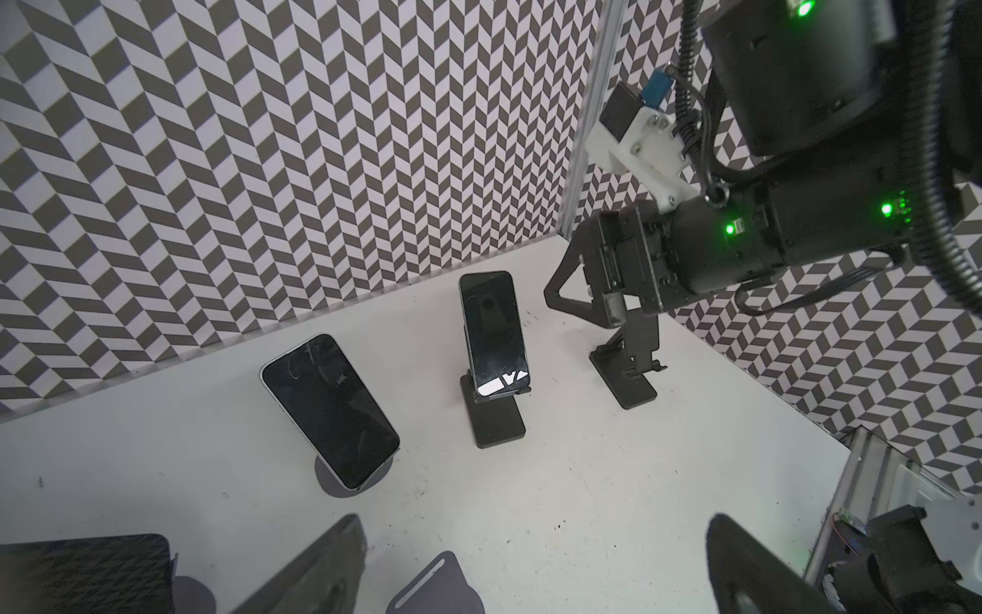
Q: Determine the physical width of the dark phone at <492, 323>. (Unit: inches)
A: The dark phone at <492, 323> is approximately 2.8 in in width.
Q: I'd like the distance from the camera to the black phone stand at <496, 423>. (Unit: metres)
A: Looking through the camera, the black phone stand at <496, 423> is about 0.476 m away.
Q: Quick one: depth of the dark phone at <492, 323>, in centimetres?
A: Along the camera's viewing axis, the dark phone at <492, 323> is 43.9 cm out.
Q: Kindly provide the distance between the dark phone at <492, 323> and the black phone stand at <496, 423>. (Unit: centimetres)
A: A string stretched from the dark phone at <492, 323> to the black phone stand at <496, 423> would measure 13.4 cm.
